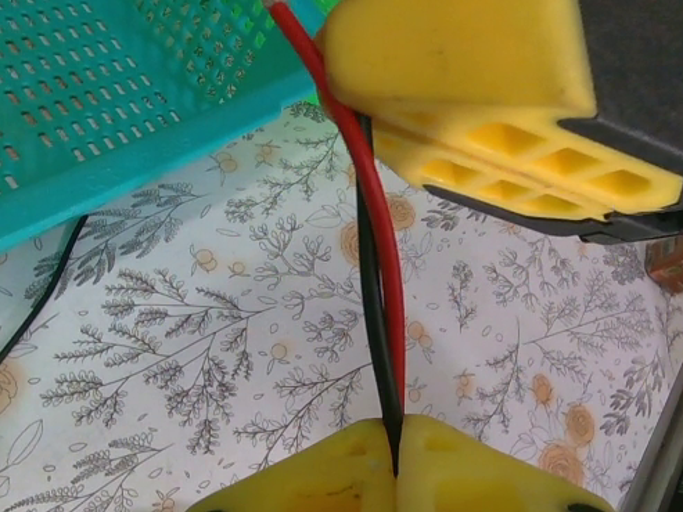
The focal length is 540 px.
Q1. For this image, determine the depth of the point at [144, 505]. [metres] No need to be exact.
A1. 0.26

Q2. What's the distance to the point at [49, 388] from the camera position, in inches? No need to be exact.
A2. 10

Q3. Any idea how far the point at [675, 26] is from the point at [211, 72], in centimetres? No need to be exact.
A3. 30

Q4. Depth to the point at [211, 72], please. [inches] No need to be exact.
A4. 13

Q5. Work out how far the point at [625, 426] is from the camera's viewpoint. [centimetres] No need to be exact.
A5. 39

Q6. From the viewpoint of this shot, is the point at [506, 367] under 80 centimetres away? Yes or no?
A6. Yes

